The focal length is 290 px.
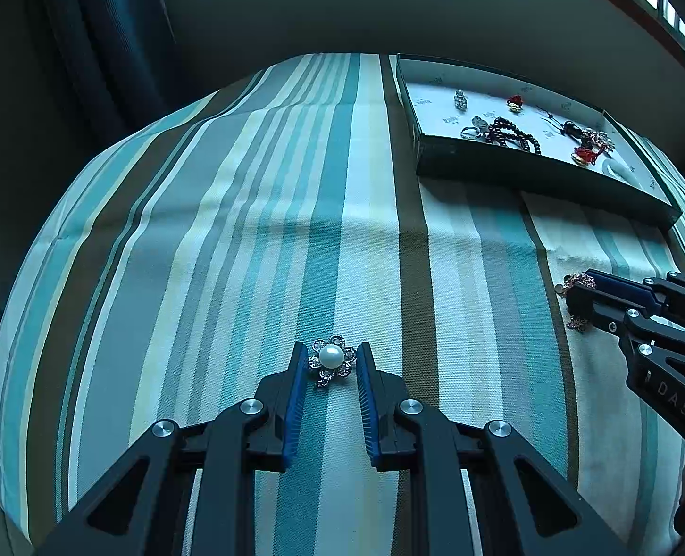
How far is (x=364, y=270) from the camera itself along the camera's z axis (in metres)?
0.15

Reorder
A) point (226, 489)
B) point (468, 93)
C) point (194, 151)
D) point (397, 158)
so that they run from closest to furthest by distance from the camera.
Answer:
point (226, 489), point (397, 158), point (194, 151), point (468, 93)

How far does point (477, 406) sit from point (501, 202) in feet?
0.45

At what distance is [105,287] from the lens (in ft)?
0.51

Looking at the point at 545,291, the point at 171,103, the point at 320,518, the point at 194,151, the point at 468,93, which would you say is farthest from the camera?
the point at 171,103

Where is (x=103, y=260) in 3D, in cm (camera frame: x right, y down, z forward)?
(-18.5, -1.4, 16.8)

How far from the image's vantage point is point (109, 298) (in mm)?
151

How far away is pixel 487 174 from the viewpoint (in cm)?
17.7

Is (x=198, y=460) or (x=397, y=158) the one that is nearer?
(x=198, y=460)

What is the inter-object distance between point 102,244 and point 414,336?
243mm

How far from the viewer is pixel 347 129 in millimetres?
229

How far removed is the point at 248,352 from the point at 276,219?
0.271 feet

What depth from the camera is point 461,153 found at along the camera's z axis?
16.6 centimetres

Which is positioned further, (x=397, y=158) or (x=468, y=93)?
(x=468, y=93)

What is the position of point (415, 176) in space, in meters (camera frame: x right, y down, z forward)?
(0.052, -0.072, 0.192)

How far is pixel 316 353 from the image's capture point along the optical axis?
130mm

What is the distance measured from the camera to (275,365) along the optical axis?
129 mm

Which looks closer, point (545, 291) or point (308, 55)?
point (545, 291)

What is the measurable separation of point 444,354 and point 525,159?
0.14 m

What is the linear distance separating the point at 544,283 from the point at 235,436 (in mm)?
174

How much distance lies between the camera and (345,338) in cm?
13.5

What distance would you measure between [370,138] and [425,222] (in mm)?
101

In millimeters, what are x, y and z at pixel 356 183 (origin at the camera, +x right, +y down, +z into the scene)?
(10, -64, 190)
